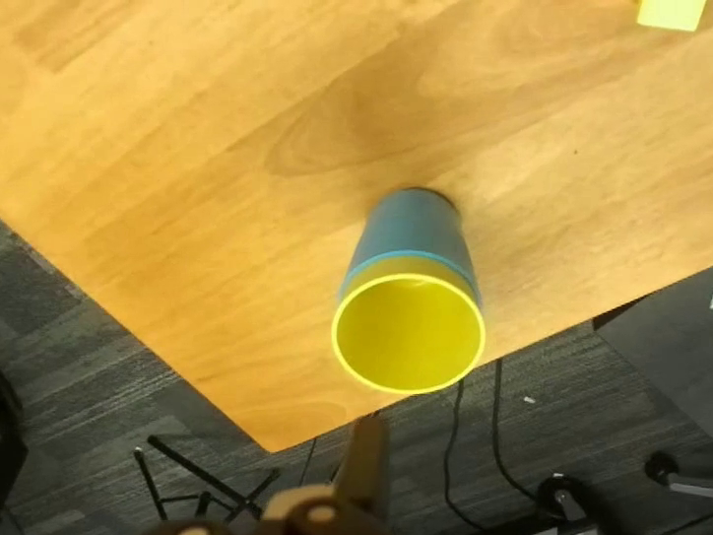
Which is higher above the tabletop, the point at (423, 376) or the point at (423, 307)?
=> point at (423, 376)
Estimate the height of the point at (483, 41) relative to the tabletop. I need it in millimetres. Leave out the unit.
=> 0
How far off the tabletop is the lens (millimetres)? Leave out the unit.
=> 384
